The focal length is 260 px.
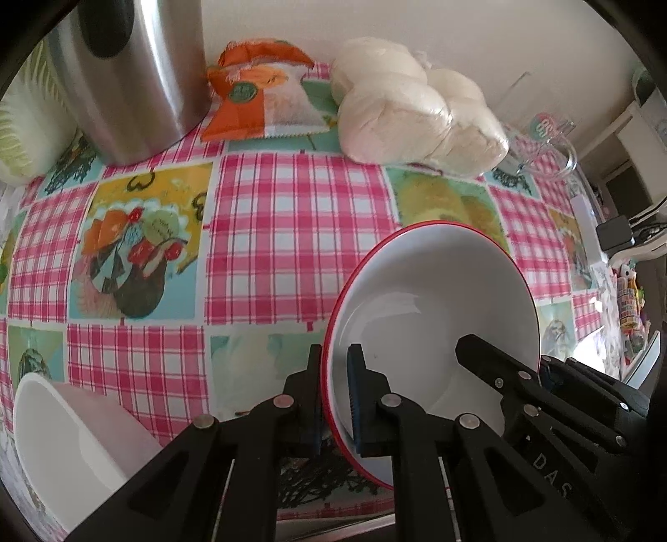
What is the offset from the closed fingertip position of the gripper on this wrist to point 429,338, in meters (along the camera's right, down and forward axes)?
(0.059, -0.003, 0.014)

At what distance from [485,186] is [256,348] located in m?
0.25

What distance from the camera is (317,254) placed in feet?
0.51

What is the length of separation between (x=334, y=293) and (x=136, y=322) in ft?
0.41

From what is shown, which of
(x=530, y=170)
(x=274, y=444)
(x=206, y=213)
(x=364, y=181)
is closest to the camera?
(x=274, y=444)

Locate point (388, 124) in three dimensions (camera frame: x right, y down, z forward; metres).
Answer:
(0.036, -0.103, 0.135)

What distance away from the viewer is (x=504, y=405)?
0.09 meters

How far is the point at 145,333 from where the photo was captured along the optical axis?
0.399ft

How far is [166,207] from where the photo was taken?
143 mm

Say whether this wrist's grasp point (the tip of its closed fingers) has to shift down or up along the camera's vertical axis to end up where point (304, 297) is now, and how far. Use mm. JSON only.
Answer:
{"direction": "up", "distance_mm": 28}

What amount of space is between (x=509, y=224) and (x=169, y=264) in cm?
28.4

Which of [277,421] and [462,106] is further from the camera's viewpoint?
[462,106]

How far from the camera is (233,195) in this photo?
0.15m

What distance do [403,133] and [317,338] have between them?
0.468ft

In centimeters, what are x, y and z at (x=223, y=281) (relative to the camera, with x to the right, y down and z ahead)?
(-6.4, -0.3, 13.9)

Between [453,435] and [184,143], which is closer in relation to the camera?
[453,435]

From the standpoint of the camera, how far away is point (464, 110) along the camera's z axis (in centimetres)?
13.5

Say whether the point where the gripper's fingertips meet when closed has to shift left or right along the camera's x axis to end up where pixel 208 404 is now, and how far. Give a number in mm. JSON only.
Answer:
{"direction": "left", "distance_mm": 69}

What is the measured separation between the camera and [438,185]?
0.617 ft

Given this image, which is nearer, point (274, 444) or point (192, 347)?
point (274, 444)

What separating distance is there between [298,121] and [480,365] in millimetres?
196

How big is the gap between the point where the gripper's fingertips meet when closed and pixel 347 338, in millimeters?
11

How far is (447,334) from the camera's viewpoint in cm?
14.4

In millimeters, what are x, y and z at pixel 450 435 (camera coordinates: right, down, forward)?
(37, 46, 63)

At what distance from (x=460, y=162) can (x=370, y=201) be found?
0.300ft

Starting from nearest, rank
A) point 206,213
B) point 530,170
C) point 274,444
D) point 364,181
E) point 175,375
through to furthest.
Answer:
point 274,444, point 175,375, point 206,213, point 364,181, point 530,170

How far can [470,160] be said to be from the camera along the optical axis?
0.17 meters
